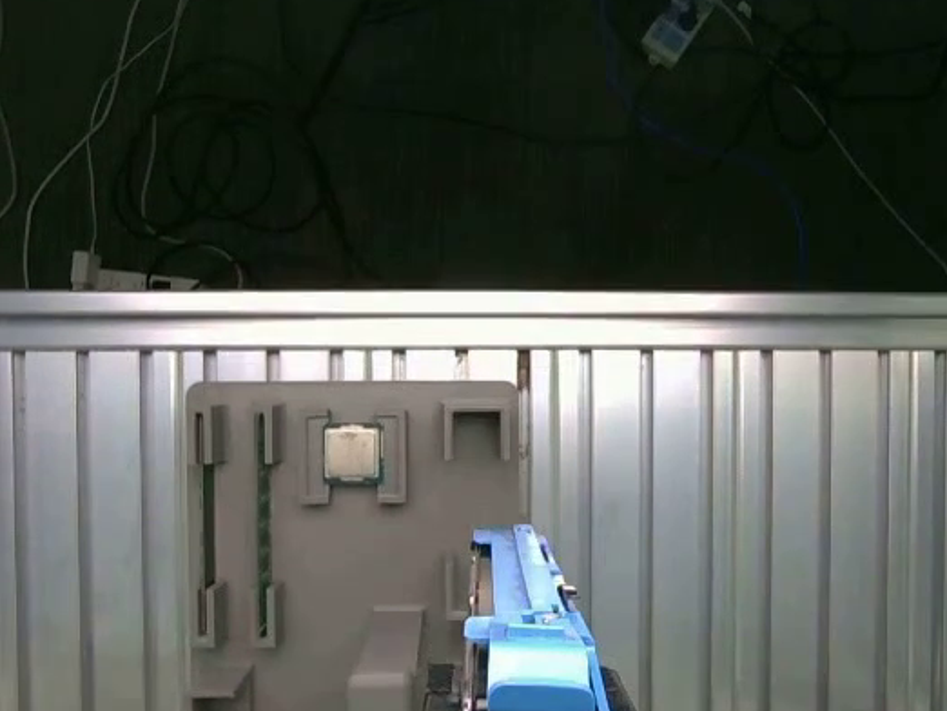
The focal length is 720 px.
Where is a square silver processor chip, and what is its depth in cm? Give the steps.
Pixel: (351, 443)
Edges: (353, 425), (353, 483)
Span in the image = 483 - 425 = 58 px
Actual span ≈ 3.5 cm
Distance from the camera = focal length × actual span / span in the image = 720 × 3.5 / 58 = 43.4 cm
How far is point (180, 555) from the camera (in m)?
0.45
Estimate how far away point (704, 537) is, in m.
0.47
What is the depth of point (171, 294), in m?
0.45
